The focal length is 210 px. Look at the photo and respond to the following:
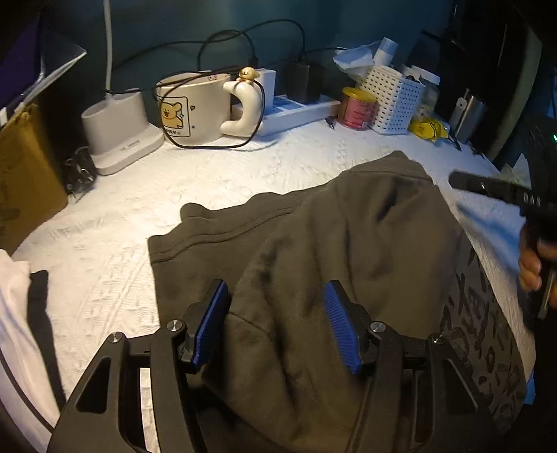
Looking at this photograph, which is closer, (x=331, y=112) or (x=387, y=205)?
(x=387, y=205)

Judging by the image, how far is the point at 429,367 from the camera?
1.91 inches

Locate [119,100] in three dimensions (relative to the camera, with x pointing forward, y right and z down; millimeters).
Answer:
(176, -196, -162)

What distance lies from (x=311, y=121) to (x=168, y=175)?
0.728 feet

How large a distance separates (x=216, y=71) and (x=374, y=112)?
257mm

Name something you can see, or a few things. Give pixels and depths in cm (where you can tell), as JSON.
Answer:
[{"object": "power strip", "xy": [296, 112], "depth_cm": 26.7}, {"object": "white basket", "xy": [395, 101], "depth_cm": 26.2}, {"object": "mug", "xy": [193, 110], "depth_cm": 20.1}, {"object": "white cloth", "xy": [14, 314]}, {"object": "dark olive garment", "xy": [348, 251], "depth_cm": 13.4}]

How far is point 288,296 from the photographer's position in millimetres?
118

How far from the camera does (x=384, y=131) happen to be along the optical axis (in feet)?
1.01

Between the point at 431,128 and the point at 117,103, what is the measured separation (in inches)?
20.72

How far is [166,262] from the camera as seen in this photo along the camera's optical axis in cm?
13.3

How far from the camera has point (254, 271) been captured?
121 mm

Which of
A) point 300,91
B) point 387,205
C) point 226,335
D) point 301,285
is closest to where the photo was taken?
point 226,335

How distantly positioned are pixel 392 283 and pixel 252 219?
0.358 feet

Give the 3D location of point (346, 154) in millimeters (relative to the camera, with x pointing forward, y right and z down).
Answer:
(253, 90, -98)

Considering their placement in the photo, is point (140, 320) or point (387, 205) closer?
point (140, 320)

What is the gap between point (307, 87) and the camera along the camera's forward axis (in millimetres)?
264

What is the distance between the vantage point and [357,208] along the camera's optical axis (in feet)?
0.49

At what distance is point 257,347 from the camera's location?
0.318 ft
